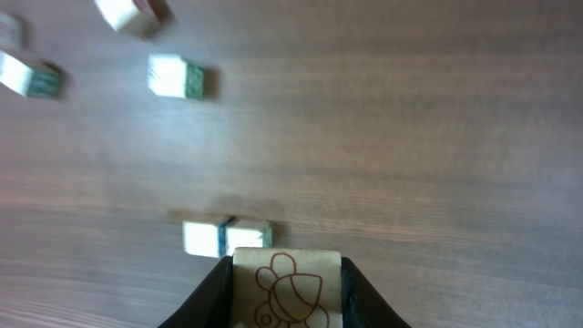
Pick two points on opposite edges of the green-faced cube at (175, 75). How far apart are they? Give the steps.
Actual size ≈ 4.4 cm
Endpoints: (149, 75), (203, 77)
Apparent size = √((203 − 149)² + (77 − 75)²) = 54 px
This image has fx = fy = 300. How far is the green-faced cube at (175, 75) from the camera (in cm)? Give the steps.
Depth = focal length × actual size ÷ apparent size = 300 × 4.4 ÷ 54 = 24.4 cm
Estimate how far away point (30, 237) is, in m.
0.341
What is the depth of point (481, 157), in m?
0.226
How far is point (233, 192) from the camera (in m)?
0.276
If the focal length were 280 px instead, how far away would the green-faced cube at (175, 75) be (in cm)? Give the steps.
Depth = focal length × actual size ÷ apparent size = 280 × 4.4 ÷ 54 = 22.8 cm
